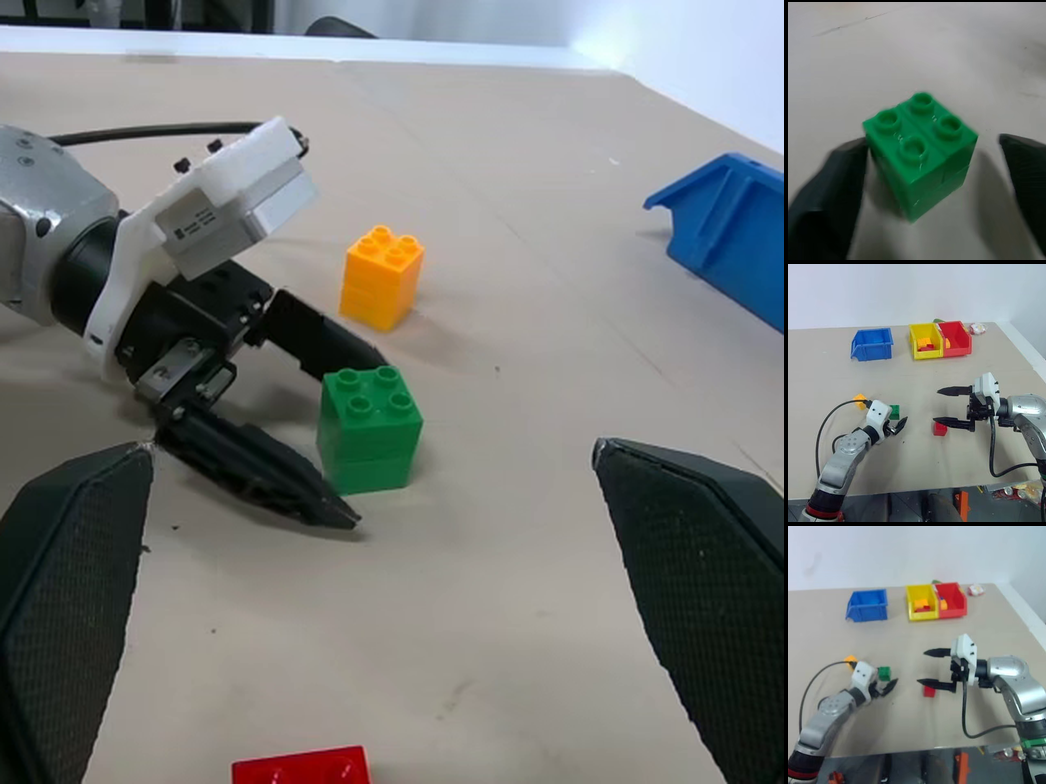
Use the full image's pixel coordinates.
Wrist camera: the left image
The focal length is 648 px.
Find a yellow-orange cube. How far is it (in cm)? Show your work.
Position in the image: (384, 273)
Opposite edges: (369, 327), (391, 231)
Size in pixels = √((391 − 369)² + (327 − 231)²) = 98 px
Real size ≈ 4.9 cm
Depth = focal length × real size ÷ size in pixels = 648 × 4.9 ÷ 98 = 32.4 cm
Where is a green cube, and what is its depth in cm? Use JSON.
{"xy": [369, 428], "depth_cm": 22.4}
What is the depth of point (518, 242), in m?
0.428
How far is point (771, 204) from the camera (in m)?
0.365
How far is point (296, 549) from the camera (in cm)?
22.3
